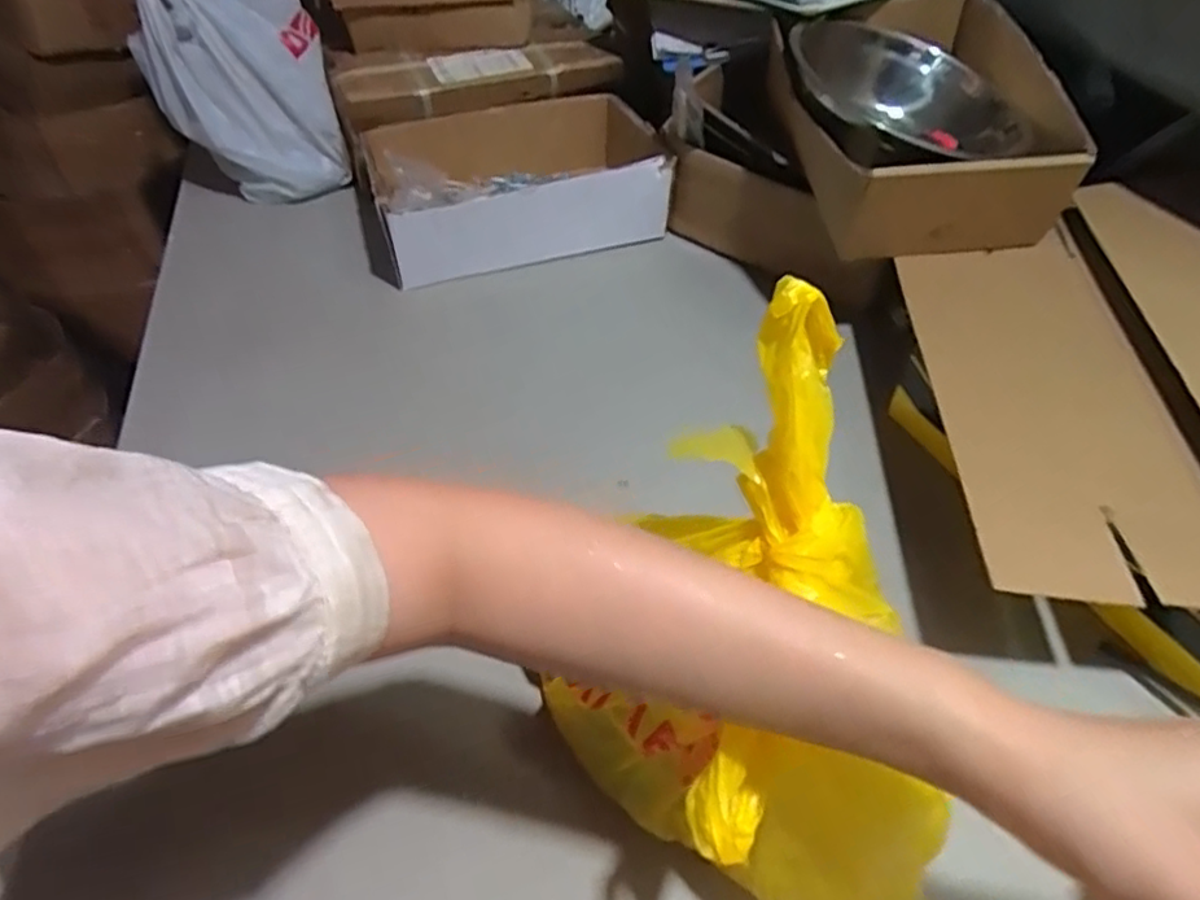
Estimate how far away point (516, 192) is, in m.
0.916
